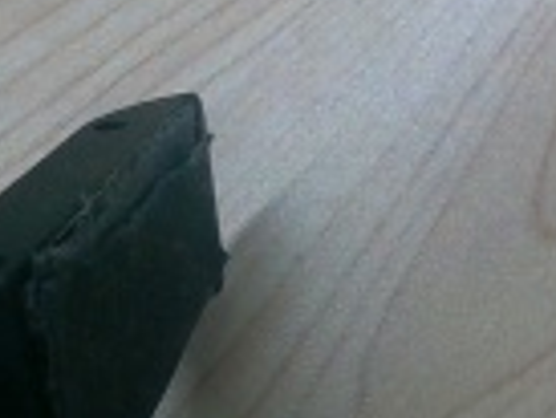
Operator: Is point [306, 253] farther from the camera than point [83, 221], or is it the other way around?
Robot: point [306, 253]
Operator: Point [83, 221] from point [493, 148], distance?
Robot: approx. 5.3 cm
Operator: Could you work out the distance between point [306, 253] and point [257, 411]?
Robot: approx. 1.9 cm
